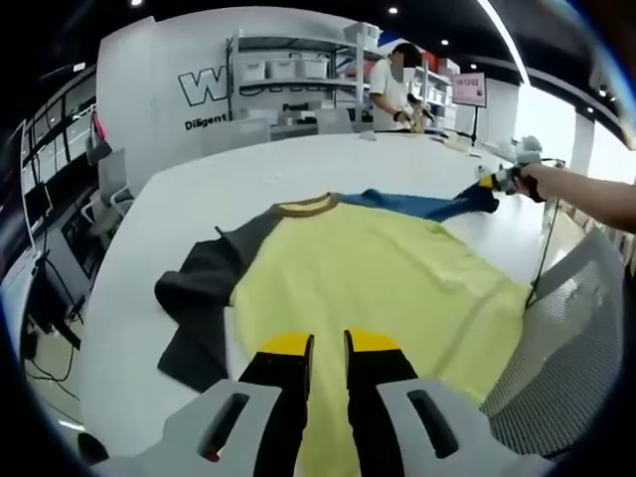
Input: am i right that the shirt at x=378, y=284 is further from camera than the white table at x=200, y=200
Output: No
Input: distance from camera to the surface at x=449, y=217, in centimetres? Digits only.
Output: 38.0
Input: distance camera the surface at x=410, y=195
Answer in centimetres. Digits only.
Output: 44.1
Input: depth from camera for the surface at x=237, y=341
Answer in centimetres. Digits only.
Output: 18.4
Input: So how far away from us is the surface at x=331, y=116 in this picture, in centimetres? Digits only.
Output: 207.0
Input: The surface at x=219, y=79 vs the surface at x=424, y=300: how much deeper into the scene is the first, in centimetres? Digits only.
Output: 153.0
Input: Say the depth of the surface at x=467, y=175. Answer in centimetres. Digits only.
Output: 65.0
